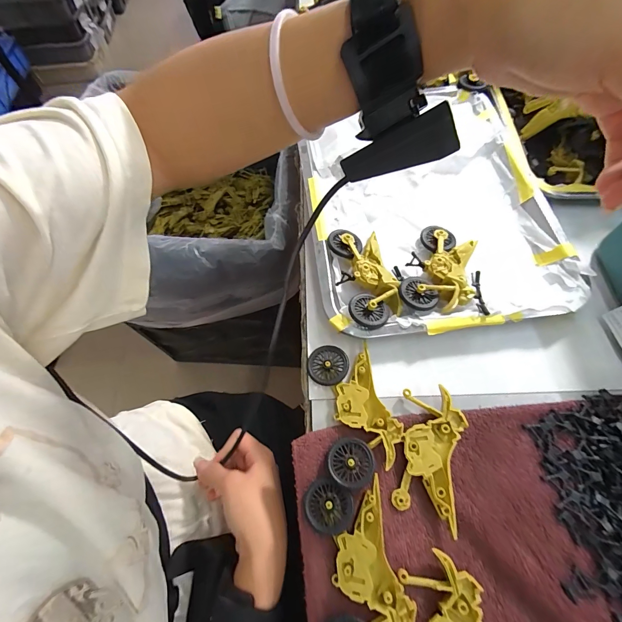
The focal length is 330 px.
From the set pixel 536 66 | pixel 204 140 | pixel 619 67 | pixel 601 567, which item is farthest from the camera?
pixel 601 567

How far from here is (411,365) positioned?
31.4 cm

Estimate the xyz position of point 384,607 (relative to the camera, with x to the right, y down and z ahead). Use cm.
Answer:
(5.0, 20.3, 22.5)

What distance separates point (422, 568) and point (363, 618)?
0.053 m

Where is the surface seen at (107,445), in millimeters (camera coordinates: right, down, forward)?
(-160, 106, 259)

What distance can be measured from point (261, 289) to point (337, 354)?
30.6 cm

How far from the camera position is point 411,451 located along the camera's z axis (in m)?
0.268

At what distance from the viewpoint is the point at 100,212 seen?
7.85 inches

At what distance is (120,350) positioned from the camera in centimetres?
111.2

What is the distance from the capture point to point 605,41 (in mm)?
125

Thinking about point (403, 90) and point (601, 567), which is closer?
point (403, 90)

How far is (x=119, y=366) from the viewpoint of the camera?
112.1 cm

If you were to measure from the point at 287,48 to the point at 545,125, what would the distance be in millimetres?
387

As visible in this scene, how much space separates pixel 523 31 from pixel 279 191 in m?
0.442

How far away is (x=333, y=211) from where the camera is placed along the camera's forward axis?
38.6 centimetres

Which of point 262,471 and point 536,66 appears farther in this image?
point 262,471

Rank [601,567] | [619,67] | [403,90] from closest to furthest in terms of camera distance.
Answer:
[619,67]
[403,90]
[601,567]

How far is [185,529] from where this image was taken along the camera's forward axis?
324mm

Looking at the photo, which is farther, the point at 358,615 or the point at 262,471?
the point at 262,471

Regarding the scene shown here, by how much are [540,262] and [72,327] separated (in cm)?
43.7

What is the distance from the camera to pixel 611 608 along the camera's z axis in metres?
0.230

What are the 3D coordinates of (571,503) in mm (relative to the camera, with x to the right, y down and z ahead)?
(202, 149, 255)

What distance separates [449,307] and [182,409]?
1.163ft
